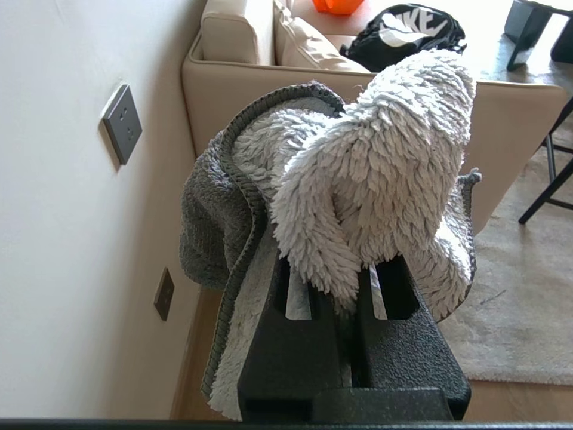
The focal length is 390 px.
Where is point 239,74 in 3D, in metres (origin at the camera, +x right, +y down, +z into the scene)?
(-0.096, -0.286, 0.805)

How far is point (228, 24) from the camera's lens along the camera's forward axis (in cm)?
77.6

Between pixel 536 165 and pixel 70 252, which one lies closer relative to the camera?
pixel 70 252

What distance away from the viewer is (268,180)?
0.118 m

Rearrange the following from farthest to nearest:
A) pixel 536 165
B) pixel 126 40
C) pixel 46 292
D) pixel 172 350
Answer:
pixel 536 165
pixel 172 350
pixel 126 40
pixel 46 292

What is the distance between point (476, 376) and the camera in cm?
106.1

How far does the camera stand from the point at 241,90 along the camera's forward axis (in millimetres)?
827

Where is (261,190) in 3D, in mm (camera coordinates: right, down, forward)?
(-8, -7, 119)

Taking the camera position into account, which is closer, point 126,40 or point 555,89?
point 126,40

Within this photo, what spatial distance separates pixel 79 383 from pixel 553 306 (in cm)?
131.7

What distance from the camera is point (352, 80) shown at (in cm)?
80.5

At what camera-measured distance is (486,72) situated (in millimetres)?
2108

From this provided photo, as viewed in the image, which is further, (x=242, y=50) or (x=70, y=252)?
(x=242, y=50)

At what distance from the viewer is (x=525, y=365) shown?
1.082 meters

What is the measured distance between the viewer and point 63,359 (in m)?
0.452

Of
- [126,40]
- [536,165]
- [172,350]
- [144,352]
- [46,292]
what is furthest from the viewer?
[536,165]

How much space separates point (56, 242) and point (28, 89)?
0.156 m

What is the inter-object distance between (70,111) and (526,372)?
1244 mm

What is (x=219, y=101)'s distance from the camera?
2.794ft

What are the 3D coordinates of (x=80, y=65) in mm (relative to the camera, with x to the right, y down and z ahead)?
(-231, -167, 445)

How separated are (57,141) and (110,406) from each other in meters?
0.404

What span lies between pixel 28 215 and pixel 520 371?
1225mm

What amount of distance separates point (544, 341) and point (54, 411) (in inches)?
49.01
